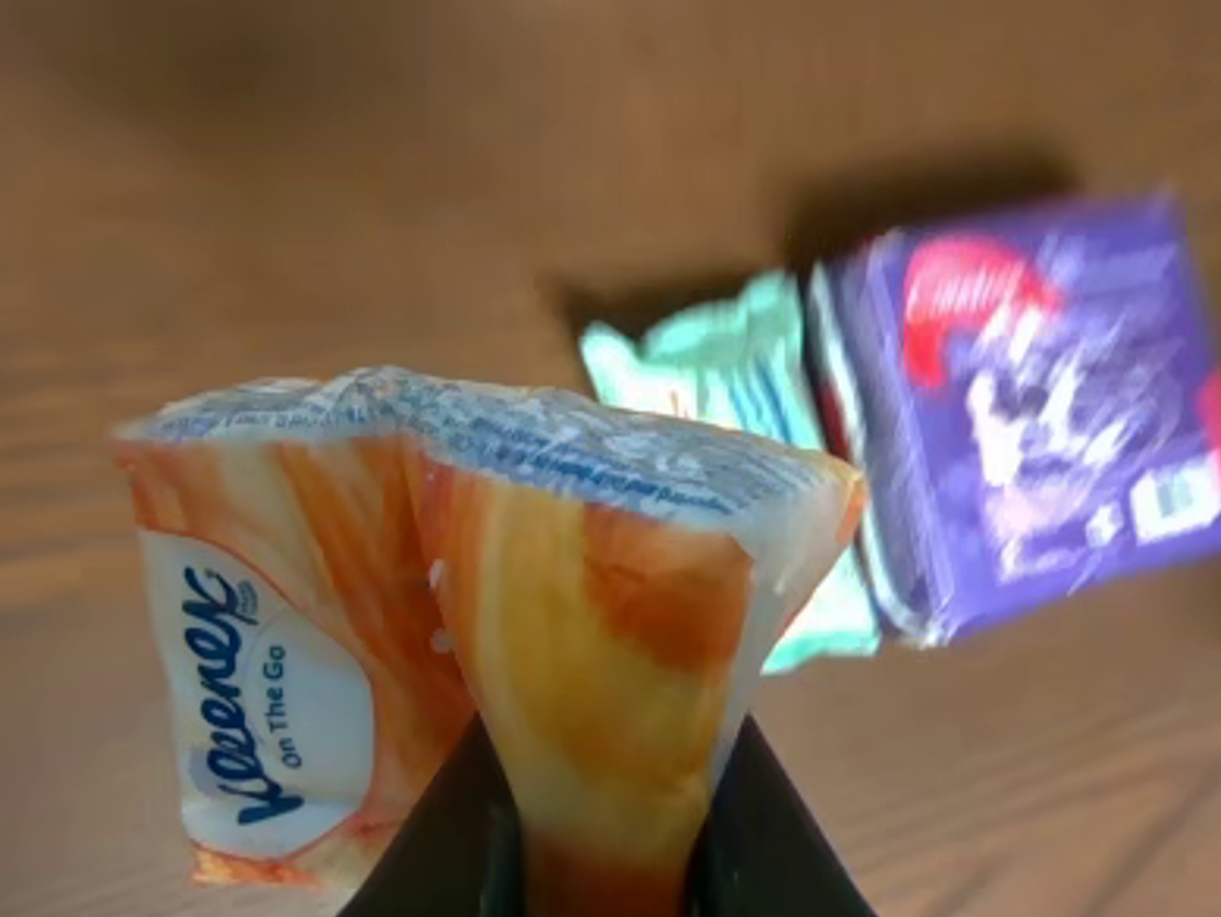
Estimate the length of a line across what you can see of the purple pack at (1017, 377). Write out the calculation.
Actual size ≈ 11.5 cm
Edges: (974, 225), (1078, 587)
Size in pixels = √((1078 − 974)² + (587 − 225)²) = 377 px
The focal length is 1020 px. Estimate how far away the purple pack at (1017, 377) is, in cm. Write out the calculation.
Depth = focal length × actual size / size in pixels = 1020 × 11.5 / 377 = 31.1 cm
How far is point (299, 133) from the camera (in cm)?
31.9
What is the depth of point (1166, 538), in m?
0.32
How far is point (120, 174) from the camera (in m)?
0.30
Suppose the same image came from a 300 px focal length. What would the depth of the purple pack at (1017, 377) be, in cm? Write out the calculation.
Depth = focal length × actual size / size in pixels = 300 × 11.5 / 377 = 9.2 cm
